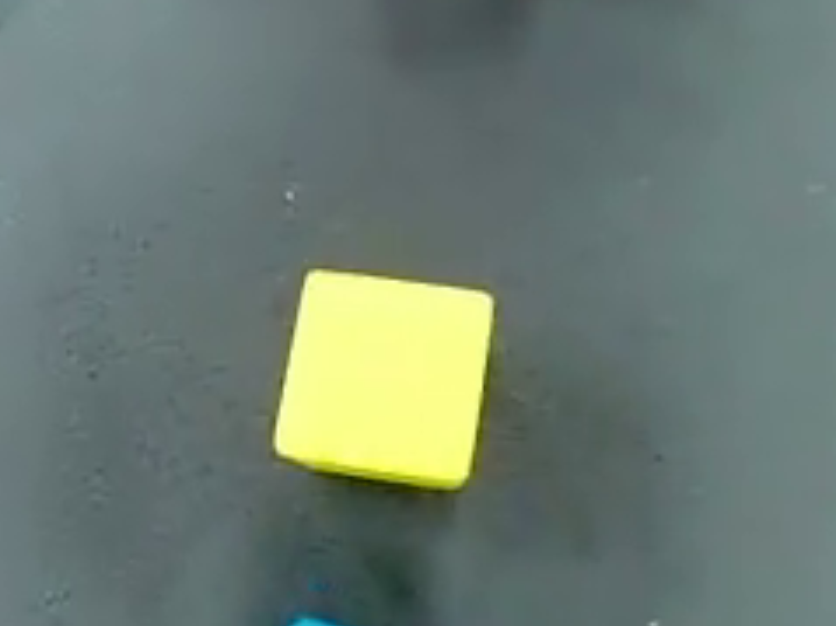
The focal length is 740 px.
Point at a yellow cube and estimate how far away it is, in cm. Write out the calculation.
Pixel: (390, 351)
Edge pixels: (369, 478), (400, 282)
Apparent size = sqrt((400 - 369)^2 + (478 - 282)^2) = 198 px
True size: about 3.1 cm
Depth = focal length * true size / apparent size = 740 * 3.1 / 198 = 11.6 cm
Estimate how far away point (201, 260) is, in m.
0.148
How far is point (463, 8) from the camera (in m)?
0.153
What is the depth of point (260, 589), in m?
0.137
